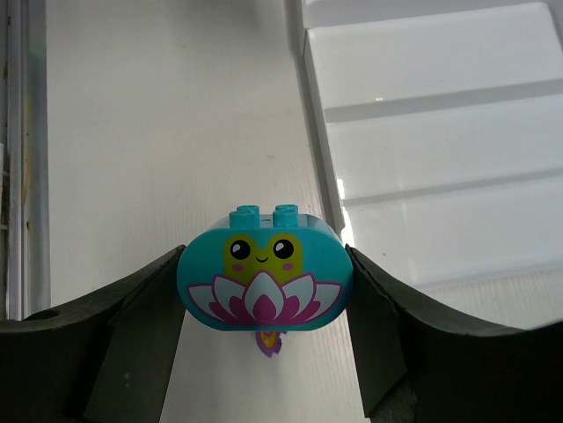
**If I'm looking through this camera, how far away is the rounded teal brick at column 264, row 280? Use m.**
Roughly 0.119 metres from the viewpoint.

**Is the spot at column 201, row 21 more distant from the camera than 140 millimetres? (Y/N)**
Y

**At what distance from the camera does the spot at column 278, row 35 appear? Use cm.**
Close to 34.2 centimetres.

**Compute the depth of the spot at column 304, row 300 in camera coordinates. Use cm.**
Looks like 12.1 centimetres.

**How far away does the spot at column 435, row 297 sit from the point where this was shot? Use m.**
The camera is 0.297 metres from the spot at column 435, row 297.

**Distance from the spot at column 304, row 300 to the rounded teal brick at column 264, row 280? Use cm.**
Approximately 1.6 centimetres.

